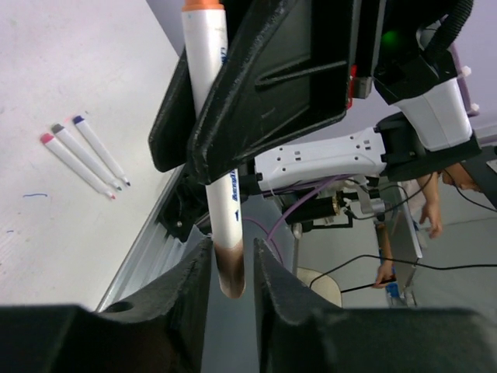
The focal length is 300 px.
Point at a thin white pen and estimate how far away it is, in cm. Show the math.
Location: (56, 147)
Edges: (42, 134), (112, 198)
Size in the image = sqrt((112 - 42)^2 + (198 - 134)^2) = 95 px
Actual size ≈ 10.9 cm
Depth = focal length * actual size / size in the image = 300 * 10.9 / 95 = 34.4 cm
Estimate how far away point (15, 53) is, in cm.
33.1
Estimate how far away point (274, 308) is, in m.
0.066
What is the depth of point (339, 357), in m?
0.031
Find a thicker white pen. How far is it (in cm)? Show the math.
Location: (60, 132)
Edges: (53, 125), (119, 190)
Size in the image = sqrt((119 - 53)^2 + (190 - 125)^2) = 93 px
Actual size ≈ 11.0 cm
Depth = focal length * actual size / size in the image = 300 * 11.0 / 93 = 35.5 cm
